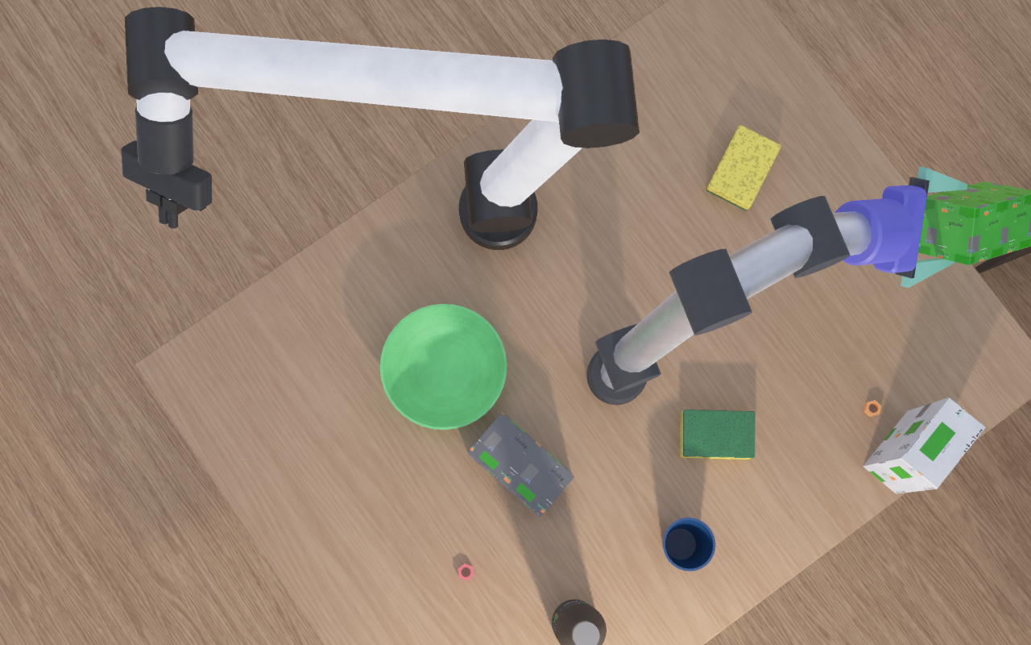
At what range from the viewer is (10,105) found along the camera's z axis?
2707 mm

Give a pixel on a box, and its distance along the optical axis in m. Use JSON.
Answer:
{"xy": [976, 222], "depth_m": 1.435}

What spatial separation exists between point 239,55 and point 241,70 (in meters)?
0.017

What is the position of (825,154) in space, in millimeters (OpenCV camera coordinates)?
(426, -231, 1779)

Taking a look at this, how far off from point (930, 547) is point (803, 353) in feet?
3.389

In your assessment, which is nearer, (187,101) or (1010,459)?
(187,101)

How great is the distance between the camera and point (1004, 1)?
2.768m

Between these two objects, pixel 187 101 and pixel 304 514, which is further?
pixel 304 514

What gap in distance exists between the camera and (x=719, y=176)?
5.728ft

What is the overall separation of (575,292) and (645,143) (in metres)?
0.230

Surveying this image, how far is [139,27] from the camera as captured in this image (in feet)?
4.862

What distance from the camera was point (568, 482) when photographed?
162.8 cm

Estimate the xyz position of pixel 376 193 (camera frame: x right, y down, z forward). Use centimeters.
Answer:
(-28.9, -26.7, 268.3)

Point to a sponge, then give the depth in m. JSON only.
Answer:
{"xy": [743, 168], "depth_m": 1.748}

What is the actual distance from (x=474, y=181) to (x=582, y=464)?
0.398m

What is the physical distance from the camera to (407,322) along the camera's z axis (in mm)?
1693

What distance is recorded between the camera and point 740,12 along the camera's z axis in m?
1.812

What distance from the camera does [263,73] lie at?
1.433 meters
